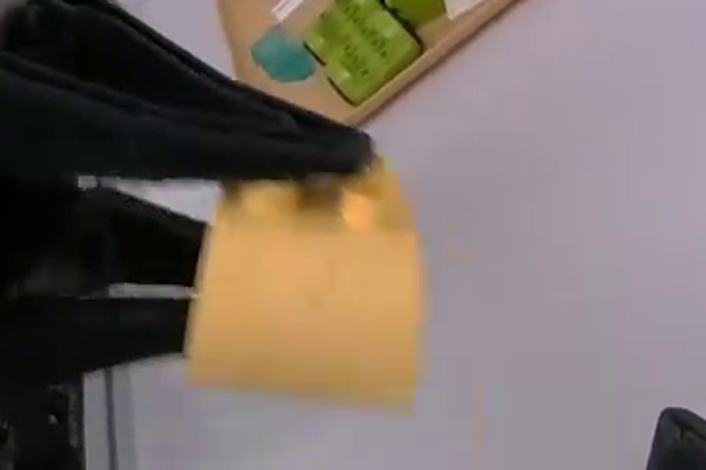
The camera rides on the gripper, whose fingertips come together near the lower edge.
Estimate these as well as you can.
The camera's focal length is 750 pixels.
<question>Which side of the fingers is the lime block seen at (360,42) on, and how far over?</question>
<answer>2.0cm to the right, more or less.</answer>
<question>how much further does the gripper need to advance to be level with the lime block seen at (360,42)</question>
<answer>41.5cm ahead.</answer>
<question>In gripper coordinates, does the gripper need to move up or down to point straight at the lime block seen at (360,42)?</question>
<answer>Go down.</answer>
